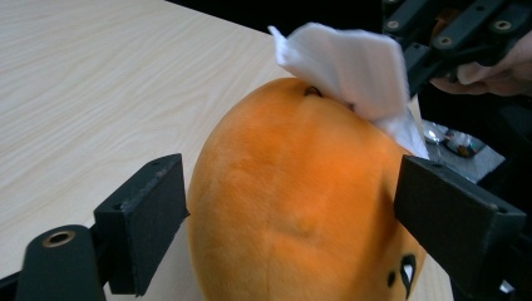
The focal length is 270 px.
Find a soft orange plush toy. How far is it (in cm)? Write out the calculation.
Position in the image: (297, 236)
Edge pixels: (190, 189), (394, 189)
Size in the image = 394 - 190 = 204 px
Physical size ≈ 7.4 cm
Depth = focal length * physical size / size in the image = 270 * 7.4 / 204 = 9.8 cm
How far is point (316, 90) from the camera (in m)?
0.122
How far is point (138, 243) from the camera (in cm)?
6.5
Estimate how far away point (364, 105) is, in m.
0.114
